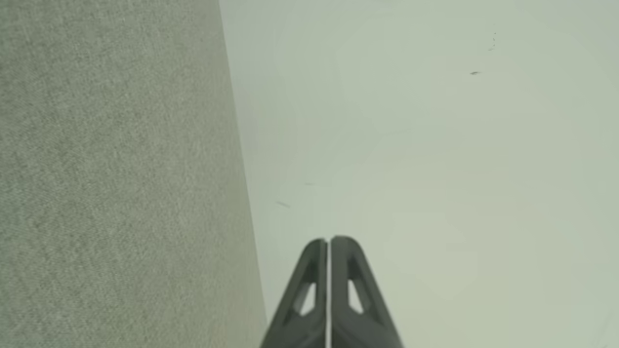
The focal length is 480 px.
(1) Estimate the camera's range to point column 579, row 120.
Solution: Roughly 462 mm from the viewpoint.
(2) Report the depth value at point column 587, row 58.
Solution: Estimated at 451 mm.
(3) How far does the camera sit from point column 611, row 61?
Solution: Its depth is about 449 mm.
